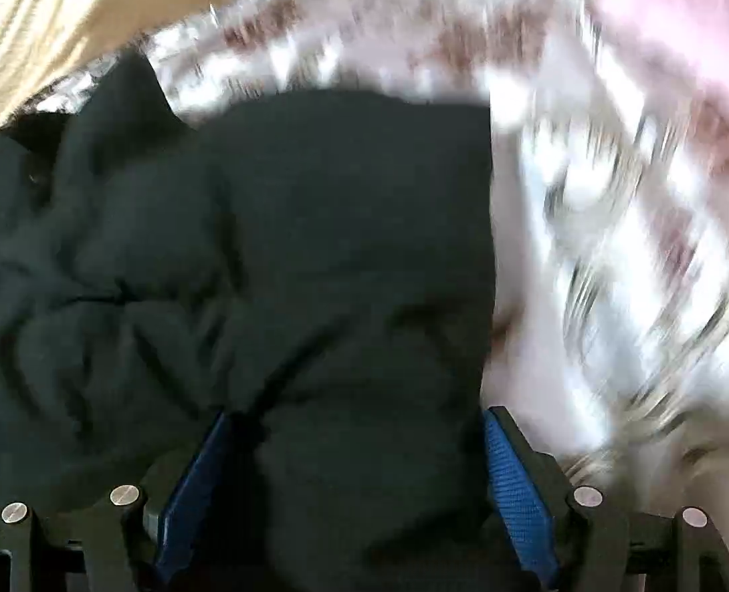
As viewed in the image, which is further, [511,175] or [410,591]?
[511,175]

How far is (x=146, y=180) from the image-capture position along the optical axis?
180 mm

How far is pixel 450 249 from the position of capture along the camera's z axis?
5.21 inches

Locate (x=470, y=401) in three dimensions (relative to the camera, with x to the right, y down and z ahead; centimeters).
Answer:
(3.0, 3.0, 11.0)

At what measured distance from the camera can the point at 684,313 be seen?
10.0cm

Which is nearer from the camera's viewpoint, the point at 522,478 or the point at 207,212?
the point at 522,478

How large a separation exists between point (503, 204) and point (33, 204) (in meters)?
0.304

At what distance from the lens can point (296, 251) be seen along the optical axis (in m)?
0.141

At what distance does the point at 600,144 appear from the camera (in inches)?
5.95

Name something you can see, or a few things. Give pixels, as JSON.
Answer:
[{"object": "pink wall", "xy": [718, 22]}]

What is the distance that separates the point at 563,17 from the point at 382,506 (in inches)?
14.82

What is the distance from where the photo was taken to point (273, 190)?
6.10 inches

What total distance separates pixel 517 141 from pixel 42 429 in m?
0.254

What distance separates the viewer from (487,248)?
0.134 metres

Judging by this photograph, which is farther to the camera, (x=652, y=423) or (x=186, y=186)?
(x=186, y=186)

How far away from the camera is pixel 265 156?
0.165 meters

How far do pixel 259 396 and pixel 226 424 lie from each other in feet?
0.046

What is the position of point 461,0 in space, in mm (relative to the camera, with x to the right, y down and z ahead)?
(130, -387, 425)
